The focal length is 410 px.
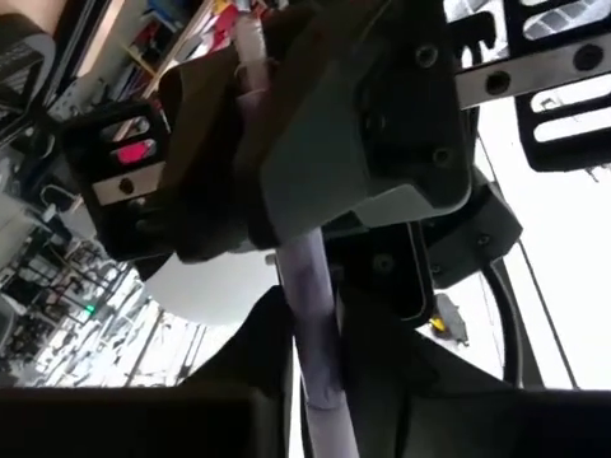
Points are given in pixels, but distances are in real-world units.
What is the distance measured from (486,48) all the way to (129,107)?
117 millimetres

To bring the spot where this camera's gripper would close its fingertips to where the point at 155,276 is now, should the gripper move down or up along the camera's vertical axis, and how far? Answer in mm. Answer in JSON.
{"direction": "down", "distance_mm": 32}

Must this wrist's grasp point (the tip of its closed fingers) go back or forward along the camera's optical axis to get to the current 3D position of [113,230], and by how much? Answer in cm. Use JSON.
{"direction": "forward", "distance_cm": 3.8}

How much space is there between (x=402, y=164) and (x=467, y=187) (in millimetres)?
20

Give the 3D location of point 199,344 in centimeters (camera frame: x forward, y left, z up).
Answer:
(436.8, 116.4, -125.4)

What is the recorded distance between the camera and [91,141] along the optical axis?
0.145 metres

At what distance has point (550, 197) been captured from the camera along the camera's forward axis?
212.2cm

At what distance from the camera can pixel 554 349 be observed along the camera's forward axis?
1.592 meters

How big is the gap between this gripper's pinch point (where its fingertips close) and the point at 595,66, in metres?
0.099

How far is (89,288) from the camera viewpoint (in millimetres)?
4770

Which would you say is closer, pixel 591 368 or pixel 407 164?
pixel 407 164

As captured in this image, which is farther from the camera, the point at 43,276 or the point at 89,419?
the point at 43,276

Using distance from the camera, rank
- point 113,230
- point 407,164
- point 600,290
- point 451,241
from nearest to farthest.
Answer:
point 407,164
point 113,230
point 451,241
point 600,290

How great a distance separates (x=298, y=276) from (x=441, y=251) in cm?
14.8

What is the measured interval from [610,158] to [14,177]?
3.312 metres

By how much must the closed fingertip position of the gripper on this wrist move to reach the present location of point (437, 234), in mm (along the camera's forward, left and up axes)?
(106, -66, 16)

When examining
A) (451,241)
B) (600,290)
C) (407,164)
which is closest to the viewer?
(407,164)

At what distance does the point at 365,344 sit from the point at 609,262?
2096 millimetres

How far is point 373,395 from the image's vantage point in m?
0.072

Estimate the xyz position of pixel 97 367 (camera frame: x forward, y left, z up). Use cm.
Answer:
(446.7, 238.4, -158.1)

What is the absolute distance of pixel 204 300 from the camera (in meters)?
0.454

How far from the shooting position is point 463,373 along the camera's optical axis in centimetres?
6.3

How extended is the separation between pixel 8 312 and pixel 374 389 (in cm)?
150.9

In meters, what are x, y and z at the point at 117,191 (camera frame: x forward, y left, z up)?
(0.143, 0.068, 0.014)

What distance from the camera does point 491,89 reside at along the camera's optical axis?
11.9cm

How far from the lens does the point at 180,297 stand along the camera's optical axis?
1.465 feet

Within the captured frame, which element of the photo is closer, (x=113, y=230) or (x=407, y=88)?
(x=407, y=88)
